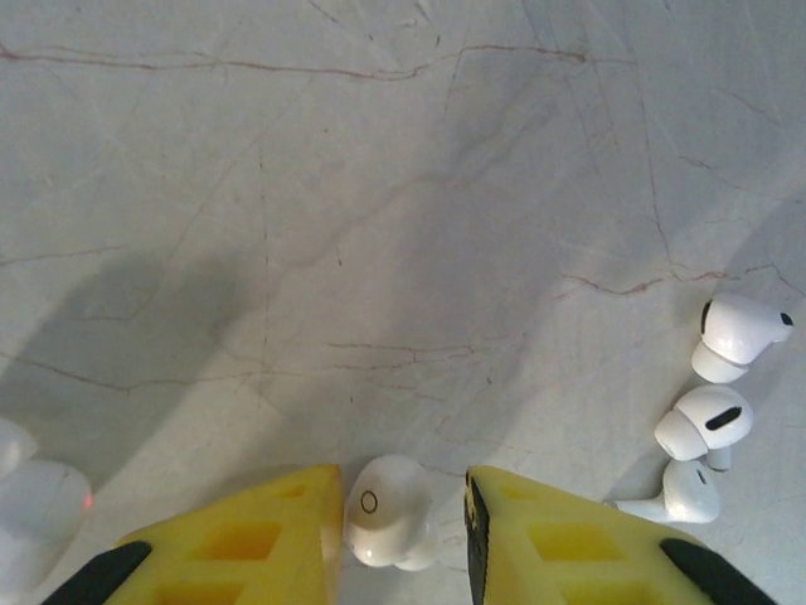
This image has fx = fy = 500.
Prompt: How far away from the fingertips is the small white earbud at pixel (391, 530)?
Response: 7 millimeters

